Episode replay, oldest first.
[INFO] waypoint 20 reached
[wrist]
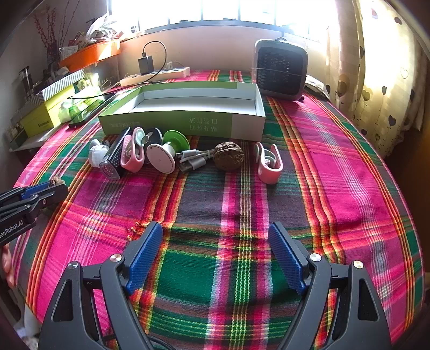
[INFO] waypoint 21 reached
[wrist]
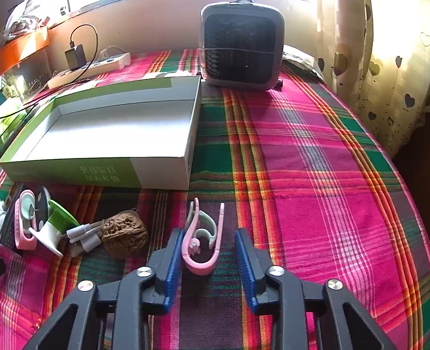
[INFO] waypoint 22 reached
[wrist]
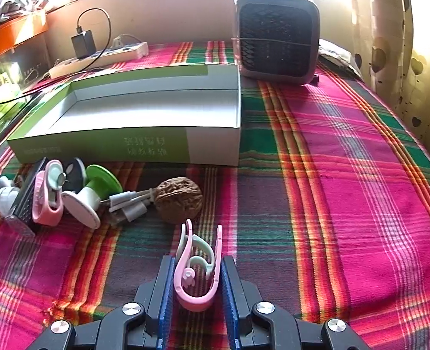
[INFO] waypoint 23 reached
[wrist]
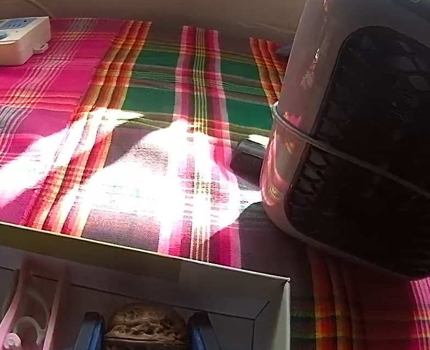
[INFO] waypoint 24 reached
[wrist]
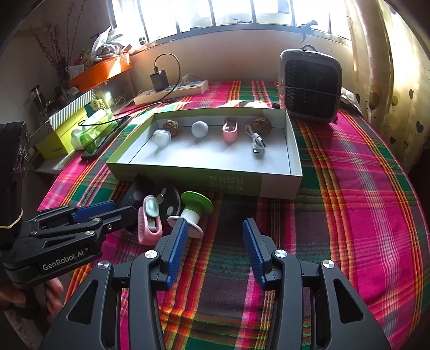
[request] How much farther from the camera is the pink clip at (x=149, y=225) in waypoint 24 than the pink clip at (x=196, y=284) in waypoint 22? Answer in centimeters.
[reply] 3.6
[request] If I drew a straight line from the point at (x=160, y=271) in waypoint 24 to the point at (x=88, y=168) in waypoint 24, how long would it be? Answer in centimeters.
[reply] 31.7
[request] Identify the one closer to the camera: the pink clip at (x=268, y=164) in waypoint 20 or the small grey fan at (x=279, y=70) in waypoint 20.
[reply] pink clip
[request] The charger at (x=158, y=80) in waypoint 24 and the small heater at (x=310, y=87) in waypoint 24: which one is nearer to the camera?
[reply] small heater
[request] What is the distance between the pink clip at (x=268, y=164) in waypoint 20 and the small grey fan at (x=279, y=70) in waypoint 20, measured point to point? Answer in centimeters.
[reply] 24.5
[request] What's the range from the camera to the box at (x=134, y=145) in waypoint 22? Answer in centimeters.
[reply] 18.0
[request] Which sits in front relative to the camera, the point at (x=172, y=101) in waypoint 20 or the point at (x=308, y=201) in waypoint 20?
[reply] point at (x=308, y=201) in waypoint 20
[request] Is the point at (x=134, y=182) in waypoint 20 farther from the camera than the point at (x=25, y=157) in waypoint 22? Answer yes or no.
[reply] no
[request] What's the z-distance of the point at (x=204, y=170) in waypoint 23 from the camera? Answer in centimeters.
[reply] 19.5
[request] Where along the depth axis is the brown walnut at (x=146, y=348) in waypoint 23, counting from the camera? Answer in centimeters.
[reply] 9.5
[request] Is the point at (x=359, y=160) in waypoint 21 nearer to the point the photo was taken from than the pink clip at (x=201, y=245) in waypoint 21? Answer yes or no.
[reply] no
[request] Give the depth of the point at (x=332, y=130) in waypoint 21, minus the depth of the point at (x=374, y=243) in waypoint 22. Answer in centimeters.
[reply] 8.5
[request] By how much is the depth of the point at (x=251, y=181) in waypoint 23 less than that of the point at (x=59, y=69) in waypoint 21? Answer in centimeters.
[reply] 26.7
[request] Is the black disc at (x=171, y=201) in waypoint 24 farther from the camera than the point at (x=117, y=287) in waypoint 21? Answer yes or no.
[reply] yes
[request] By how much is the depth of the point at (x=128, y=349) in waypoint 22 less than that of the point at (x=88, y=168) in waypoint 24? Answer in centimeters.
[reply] 21.6
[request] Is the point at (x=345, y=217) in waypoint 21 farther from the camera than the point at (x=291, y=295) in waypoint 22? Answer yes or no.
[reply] yes
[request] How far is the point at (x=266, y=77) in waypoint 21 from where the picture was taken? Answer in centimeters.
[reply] 24.3
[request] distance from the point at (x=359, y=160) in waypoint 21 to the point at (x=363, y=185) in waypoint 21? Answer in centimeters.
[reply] 3.9
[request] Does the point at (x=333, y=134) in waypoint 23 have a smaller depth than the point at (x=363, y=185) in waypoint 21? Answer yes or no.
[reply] yes
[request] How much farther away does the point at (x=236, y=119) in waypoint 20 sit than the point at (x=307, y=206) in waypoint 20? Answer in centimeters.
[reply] 4.5
